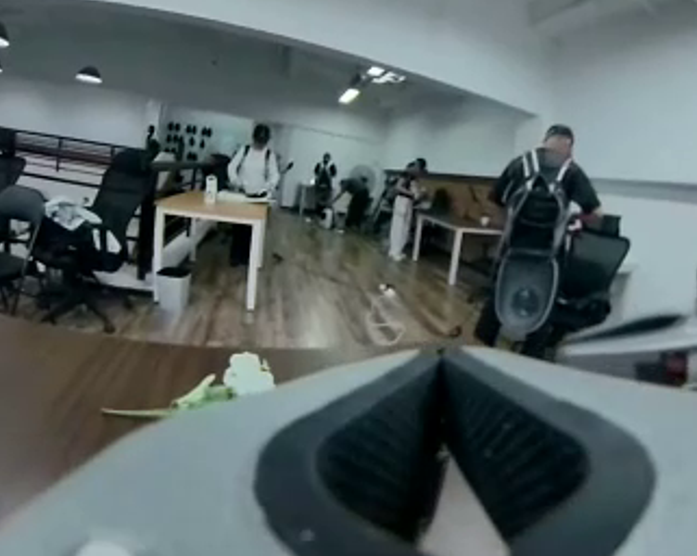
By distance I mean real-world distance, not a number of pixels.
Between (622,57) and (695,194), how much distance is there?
1811mm

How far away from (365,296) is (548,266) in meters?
2.322

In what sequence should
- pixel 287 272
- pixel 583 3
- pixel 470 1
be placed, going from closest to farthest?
pixel 583 3, pixel 470 1, pixel 287 272

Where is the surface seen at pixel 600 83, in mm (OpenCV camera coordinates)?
(2886, -2164, 2590)

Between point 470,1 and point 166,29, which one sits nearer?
point 470,1

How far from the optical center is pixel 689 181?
186.5 centimetres

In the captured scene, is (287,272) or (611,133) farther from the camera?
(287,272)

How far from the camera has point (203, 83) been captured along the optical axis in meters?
5.236

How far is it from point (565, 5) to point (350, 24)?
261.9 centimetres

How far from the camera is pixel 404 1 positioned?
8.680 feet

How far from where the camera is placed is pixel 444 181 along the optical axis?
243.56 inches

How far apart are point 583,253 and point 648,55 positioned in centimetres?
231.7

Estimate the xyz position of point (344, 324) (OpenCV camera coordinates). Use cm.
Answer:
(-4.4, 44.0, 318.9)

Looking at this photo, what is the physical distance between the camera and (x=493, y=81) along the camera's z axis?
315.6 centimetres

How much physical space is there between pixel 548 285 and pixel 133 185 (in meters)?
3.258

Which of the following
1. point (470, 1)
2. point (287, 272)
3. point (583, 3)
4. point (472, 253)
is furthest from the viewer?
point (472, 253)

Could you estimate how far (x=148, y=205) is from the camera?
9.286 ft

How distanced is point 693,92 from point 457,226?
133.02 inches

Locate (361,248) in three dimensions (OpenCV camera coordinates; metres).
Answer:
(0.236, -0.539, 6.176)

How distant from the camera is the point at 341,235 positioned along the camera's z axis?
23.443 ft

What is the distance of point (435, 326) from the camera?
10.891ft

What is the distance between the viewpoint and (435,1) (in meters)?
2.697

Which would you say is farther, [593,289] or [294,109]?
[294,109]
